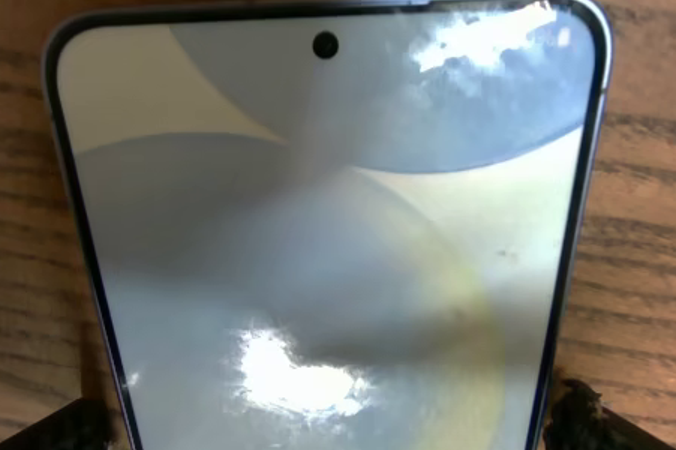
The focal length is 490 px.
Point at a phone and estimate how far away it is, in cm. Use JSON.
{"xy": [329, 446], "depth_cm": 9.5}
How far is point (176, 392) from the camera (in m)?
0.089
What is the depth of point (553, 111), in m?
0.072
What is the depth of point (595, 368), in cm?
9.6
